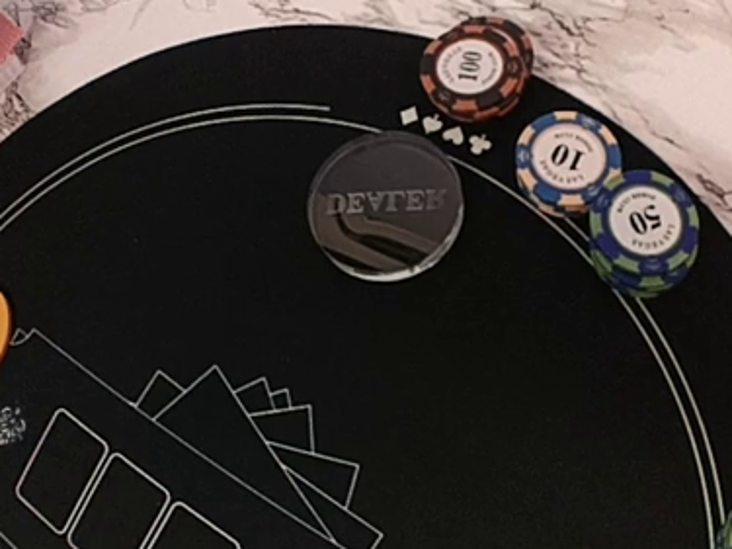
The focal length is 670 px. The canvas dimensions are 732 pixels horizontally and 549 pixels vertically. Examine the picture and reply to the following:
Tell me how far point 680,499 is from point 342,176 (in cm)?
17.5

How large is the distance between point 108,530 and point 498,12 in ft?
0.917

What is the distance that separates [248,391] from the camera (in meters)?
0.252

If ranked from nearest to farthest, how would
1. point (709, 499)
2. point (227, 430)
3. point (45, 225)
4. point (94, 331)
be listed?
point (709, 499) → point (227, 430) → point (94, 331) → point (45, 225)

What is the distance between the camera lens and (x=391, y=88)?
0.929ft

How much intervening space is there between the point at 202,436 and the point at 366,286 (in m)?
0.086

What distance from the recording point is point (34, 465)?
261mm

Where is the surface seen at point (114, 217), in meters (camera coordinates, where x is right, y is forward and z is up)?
(-0.115, 0.293, 0.027)

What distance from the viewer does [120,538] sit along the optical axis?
9.56 inches

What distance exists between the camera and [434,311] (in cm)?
24.6

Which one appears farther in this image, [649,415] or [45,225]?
[45,225]

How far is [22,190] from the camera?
0.313m

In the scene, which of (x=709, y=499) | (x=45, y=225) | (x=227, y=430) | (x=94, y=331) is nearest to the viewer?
(x=709, y=499)

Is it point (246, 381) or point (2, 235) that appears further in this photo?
point (2, 235)

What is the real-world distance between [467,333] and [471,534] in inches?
2.83

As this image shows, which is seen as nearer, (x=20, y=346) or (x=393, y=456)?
(x=393, y=456)

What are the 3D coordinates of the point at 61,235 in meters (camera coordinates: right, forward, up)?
(-0.144, 0.297, 0.020)

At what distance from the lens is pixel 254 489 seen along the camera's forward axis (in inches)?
9.39

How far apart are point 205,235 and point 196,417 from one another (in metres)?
0.076

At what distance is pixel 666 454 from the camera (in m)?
0.212

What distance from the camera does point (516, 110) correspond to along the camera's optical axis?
0.875 ft

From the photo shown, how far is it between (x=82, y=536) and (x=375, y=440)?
0.130 meters

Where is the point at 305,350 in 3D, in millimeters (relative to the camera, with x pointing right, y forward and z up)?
(-23, 252, -29)
